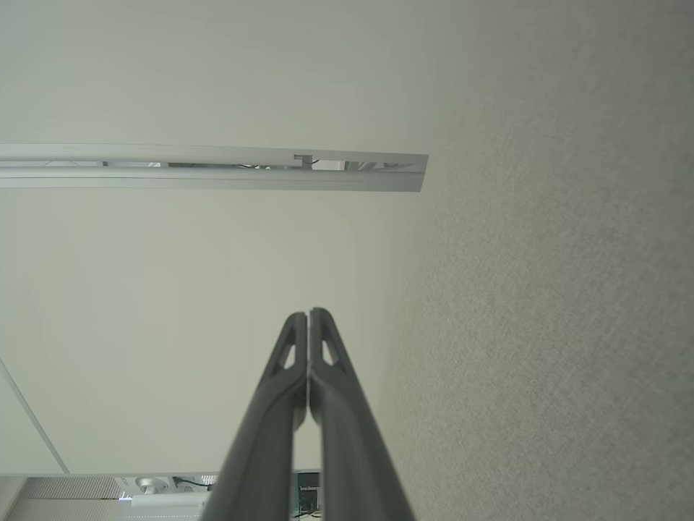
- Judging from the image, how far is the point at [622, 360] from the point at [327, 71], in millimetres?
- about 594 millimetres
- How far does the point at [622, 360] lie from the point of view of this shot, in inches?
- about 6.2 inches
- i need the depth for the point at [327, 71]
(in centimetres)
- about 61.1 centimetres
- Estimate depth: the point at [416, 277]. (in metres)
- about 0.406 metres
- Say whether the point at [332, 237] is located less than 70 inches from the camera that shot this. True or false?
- true
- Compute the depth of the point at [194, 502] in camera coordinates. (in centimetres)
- about 130.5 centimetres
